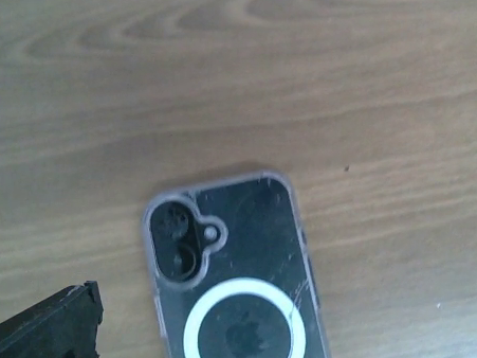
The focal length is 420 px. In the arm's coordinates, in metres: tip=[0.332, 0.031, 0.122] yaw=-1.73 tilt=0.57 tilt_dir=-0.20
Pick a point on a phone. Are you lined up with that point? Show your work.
Phone: pixel (233, 282)
Where the gripper would land: (287, 258)
Error right in the picture ≈ -0.026 m
Error up in the picture ≈ -0.010 m
Picture right, in the arm's axes = (cos(yaw), sin(yaw)) = (cos(-1.73), sin(-1.73)) = (-0.159, -0.987)
Picture up, in the arm's axes = (-sin(yaw), cos(yaw)) = (0.987, -0.159)
Move = error right · picture right + error up · picture up = -0.026 · (-0.159, -0.987) + (-0.010) · (0.987, -0.159) = (-0.006, 0.027) m
Goal = tip + move = (0.332, 0.031) + (-0.006, 0.027) = (0.326, 0.058) m
Length of the move = √((-0.006)² + 0.027²) = 0.028 m
Lined up (within 0.02 m)? 0.028 ≥ 0.02, so no
